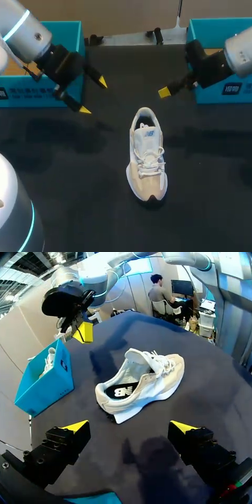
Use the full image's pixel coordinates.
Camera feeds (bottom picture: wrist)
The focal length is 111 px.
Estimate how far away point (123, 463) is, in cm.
22.4
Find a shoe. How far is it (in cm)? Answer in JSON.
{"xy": [141, 382], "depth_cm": 23.9}
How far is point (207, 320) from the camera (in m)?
1.353
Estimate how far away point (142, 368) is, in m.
0.299
